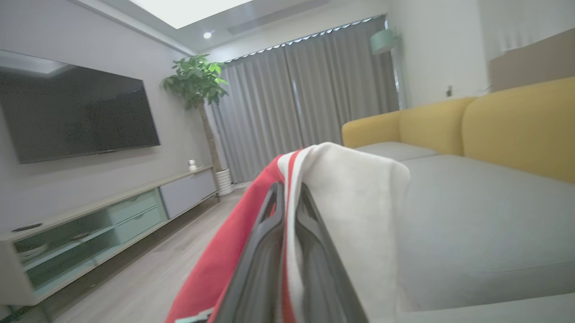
Depth to the plant at (195,83), please. Approx. 2.8m.
How far away from the viewer does the yellow backrest at (516,126) sit? Approx. 0.9m.
depth of the low TV cabinet at (112,215) Approx. 1.5m.
Could you check which is nearer to the camera, point (146,138) or point (267,32)? Point (146,138).
